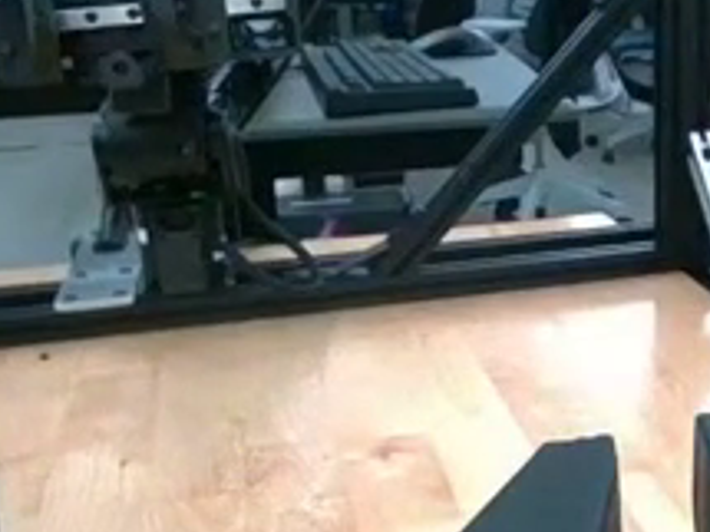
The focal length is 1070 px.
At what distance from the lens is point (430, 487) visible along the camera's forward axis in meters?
0.519

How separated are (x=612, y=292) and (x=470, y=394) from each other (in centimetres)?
19.1

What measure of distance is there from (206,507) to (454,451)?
12.4cm

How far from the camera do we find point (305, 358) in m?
0.686

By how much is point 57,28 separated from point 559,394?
0.323 meters

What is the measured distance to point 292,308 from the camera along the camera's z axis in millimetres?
765

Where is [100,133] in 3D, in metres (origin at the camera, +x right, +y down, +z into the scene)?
(-0.157, -0.084, 0.720)

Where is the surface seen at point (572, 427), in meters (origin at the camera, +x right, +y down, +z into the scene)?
(0.117, 0.086, 0.560)

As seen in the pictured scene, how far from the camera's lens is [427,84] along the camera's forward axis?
1.103 metres

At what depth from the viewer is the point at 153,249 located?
0.761 metres

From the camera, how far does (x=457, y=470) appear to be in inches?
20.87

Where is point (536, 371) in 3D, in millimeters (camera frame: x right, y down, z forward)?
(111, 64, 636)

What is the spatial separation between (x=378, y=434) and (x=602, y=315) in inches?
8.41

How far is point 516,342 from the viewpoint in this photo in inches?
26.98

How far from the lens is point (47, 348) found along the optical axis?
2.444ft

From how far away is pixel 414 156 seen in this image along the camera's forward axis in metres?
1.101
